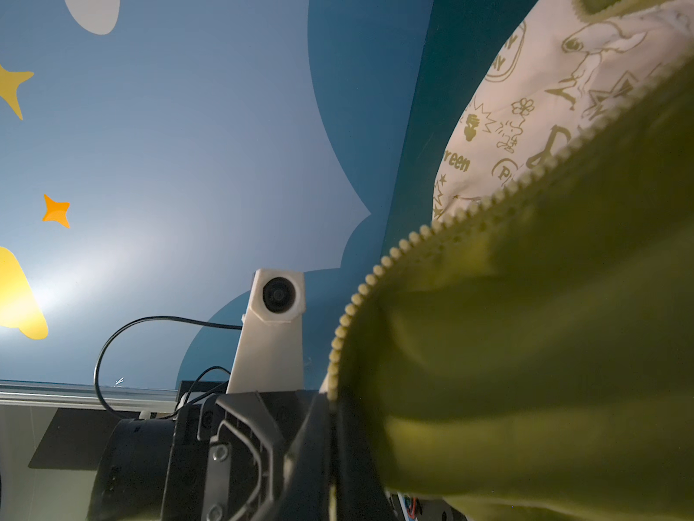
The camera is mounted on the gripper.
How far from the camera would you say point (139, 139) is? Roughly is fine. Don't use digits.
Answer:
Four hundred ninety-three millimetres.
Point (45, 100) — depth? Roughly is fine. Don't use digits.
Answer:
Four hundred forty-six millimetres.
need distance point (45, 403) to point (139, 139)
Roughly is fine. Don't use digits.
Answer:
Five hundred seventy-four millimetres.
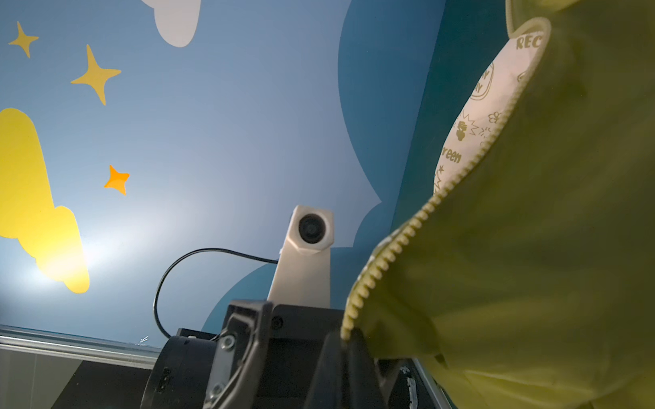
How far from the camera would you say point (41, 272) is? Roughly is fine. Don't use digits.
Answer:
Six hundred forty-nine millimetres.
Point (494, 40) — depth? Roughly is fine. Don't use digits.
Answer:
Three hundred forty-eight millimetres.
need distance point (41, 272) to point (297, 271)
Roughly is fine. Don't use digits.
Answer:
Seven hundred eighty-six millimetres.
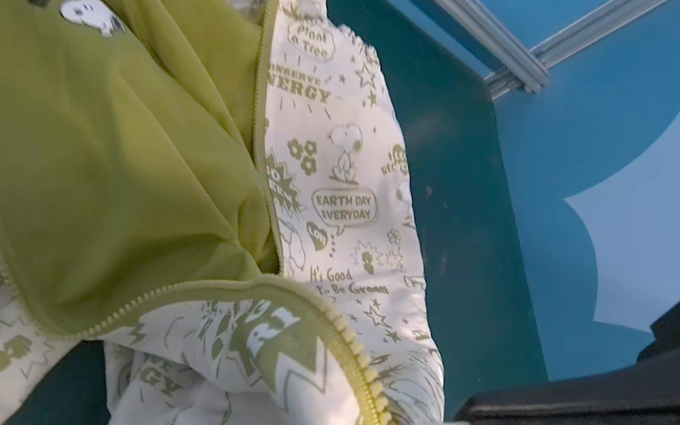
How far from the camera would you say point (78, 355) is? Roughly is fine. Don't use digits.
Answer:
Two hundred thirty-six millimetres.
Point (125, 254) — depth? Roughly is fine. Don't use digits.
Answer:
Two hundred twenty-six millimetres.
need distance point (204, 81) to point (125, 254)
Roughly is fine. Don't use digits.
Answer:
One hundred thirty-five millimetres.
